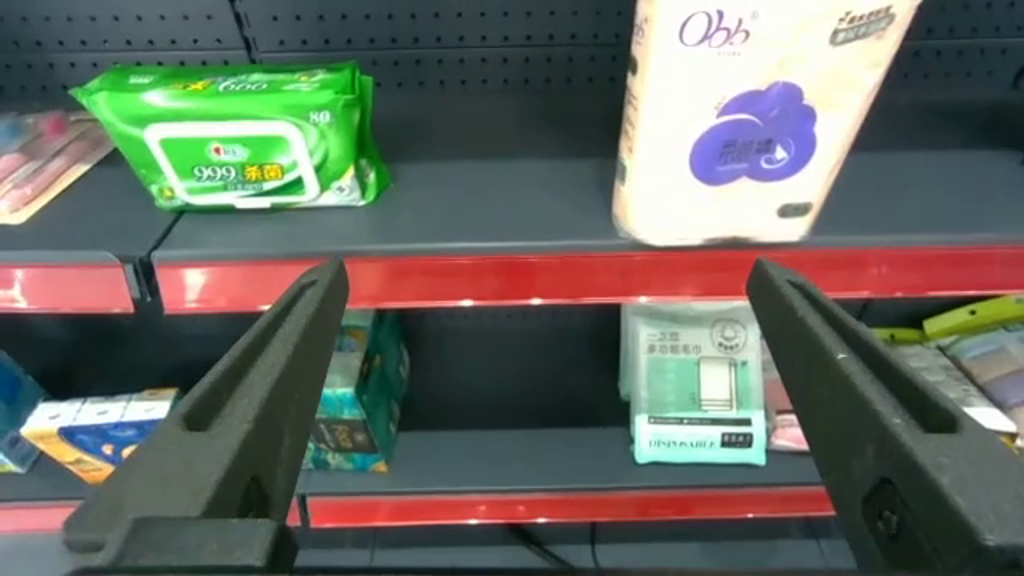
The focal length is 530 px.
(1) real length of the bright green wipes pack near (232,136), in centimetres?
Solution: 18.5 centimetres
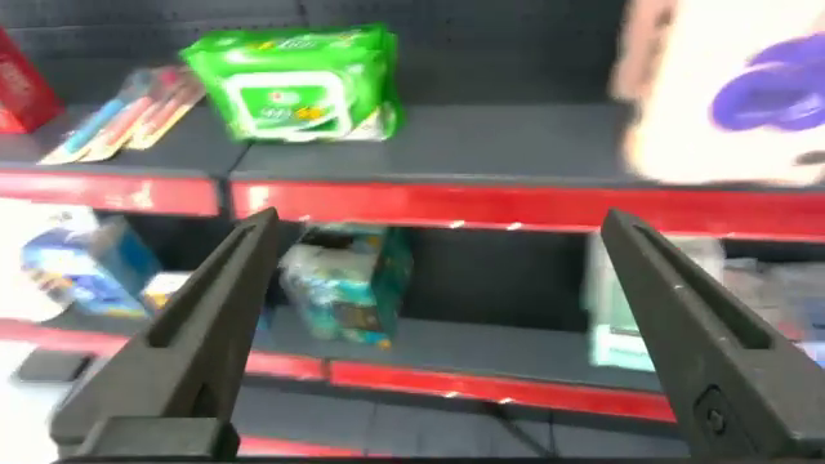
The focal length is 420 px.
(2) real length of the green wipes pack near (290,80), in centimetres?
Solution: 18.5 centimetres
